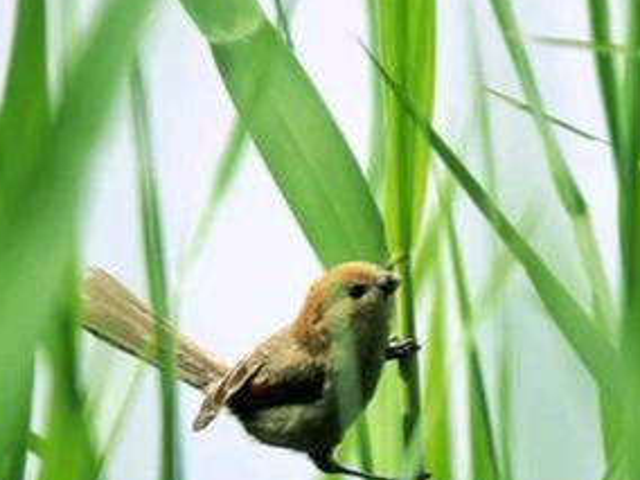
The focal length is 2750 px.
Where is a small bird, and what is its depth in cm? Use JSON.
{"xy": [280, 366], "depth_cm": 88.8}
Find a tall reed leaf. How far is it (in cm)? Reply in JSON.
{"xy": [66, 163], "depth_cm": 77.1}
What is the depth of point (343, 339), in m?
0.854
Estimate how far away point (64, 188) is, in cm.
77.0
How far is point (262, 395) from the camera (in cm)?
89.0
